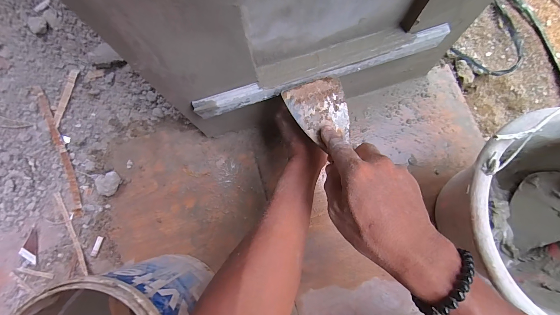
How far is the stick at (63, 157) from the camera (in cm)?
42.7
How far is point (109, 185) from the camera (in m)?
0.409
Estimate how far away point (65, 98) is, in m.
0.432
